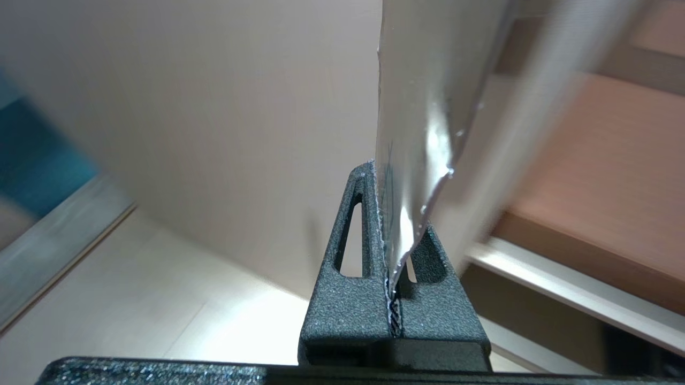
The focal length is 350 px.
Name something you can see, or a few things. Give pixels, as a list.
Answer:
- sign (423, 106)

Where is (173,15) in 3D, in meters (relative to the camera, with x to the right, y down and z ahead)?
(-0.171, -0.179, 0.344)

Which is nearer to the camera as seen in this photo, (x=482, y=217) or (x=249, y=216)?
(x=482, y=217)

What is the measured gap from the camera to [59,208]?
1195 millimetres

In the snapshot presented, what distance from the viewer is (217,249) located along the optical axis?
102.1 centimetres

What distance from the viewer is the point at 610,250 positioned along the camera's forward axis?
0.513 metres

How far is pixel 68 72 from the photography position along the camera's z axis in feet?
1.865

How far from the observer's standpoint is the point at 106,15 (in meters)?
0.396

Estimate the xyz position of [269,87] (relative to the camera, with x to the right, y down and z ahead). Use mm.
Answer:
(-77, -110, 359)

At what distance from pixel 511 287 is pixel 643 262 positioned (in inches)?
17.93

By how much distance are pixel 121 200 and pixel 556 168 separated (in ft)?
4.285

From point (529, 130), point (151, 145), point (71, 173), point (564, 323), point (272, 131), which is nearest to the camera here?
point (529, 130)

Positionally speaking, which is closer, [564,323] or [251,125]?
[251,125]

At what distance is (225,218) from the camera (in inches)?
29.92

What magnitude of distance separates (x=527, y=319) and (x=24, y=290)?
4.742 ft

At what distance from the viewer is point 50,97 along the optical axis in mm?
697

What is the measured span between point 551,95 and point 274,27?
8.81 inches

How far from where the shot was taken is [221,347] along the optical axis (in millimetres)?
936
